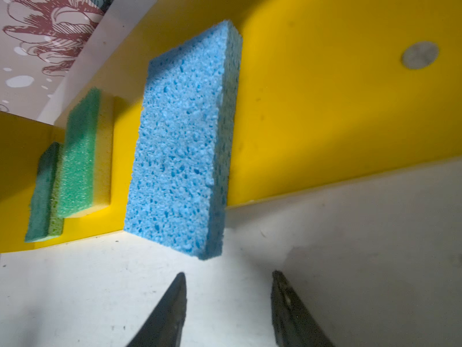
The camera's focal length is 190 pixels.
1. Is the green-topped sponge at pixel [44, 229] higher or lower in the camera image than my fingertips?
higher
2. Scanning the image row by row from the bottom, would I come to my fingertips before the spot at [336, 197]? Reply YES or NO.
YES
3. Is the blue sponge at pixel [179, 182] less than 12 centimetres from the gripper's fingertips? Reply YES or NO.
YES
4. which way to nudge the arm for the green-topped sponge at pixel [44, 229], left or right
left
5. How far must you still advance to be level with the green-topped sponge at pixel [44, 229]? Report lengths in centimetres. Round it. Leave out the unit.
11
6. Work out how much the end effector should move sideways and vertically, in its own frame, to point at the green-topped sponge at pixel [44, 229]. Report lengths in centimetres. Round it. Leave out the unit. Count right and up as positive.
(-22, -7)
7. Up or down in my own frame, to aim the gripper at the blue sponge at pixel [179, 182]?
up
